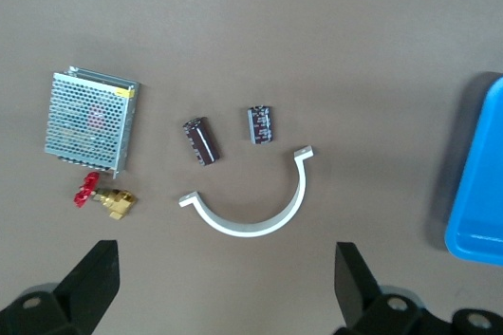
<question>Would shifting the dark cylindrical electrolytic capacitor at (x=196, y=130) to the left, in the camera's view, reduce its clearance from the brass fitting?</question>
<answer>yes</answer>
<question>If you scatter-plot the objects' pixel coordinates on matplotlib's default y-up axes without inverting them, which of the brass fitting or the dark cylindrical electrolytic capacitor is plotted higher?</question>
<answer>the brass fitting</answer>
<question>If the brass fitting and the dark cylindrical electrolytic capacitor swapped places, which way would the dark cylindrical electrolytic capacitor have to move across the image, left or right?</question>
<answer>left</answer>
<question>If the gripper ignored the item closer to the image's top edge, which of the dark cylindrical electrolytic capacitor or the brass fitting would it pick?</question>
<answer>the brass fitting</answer>
